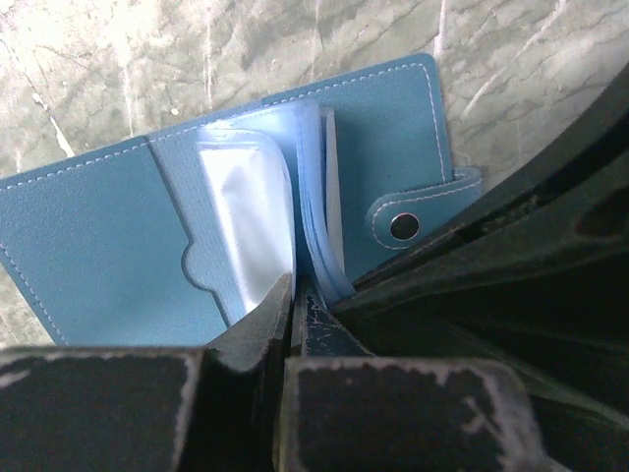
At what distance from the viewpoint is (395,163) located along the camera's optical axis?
0.449 feet

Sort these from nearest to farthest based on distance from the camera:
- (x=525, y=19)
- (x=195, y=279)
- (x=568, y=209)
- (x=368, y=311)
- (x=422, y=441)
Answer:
(x=422, y=441) < (x=568, y=209) < (x=368, y=311) < (x=525, y=19) < (x=195, y=279)

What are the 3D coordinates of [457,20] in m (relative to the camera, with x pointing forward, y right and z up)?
(0.123, 0.047, 0.071)

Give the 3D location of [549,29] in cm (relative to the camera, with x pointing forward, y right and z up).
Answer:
(12.4, 7.7, 6.8)

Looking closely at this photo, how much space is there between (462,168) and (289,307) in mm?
83

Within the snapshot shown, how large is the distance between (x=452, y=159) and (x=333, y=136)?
4.6 cm

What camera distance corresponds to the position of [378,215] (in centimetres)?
14.0

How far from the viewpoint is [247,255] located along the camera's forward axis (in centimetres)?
14.8

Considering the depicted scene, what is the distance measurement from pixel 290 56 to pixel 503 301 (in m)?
0.101

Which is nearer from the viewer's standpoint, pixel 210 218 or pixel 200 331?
pixel 210 218

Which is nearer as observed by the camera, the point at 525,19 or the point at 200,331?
the point at 525,19

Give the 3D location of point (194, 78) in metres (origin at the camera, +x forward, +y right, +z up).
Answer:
(0.130, -0.041, 0.055)

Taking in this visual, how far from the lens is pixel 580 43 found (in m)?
0.126

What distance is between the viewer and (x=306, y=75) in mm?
130

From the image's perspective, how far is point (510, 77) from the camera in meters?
0.130

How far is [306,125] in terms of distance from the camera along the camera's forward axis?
12.5 cm

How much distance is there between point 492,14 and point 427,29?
21 millimetres

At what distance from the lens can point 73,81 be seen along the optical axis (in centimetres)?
13.1

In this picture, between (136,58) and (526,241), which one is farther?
(136,58)

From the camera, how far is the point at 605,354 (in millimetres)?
68

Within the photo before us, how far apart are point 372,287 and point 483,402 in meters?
0.072

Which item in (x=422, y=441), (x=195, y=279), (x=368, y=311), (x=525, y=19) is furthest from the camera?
(x=195, y=279)

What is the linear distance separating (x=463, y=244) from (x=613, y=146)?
3.5cm
